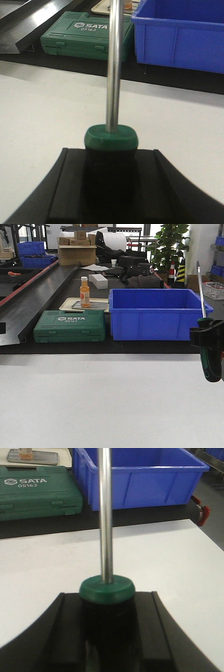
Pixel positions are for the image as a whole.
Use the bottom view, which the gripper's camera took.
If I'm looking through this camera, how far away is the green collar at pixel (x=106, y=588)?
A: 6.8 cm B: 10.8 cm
B
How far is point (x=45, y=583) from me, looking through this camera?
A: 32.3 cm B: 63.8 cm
B
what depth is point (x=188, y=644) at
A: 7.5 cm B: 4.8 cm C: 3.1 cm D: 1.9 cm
A
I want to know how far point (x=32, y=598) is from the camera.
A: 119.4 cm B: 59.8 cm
B
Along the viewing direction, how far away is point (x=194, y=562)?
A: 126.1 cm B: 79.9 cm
B
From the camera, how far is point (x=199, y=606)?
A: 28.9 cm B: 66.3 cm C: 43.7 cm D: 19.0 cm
B
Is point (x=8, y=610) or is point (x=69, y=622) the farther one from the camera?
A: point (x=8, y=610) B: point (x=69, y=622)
A
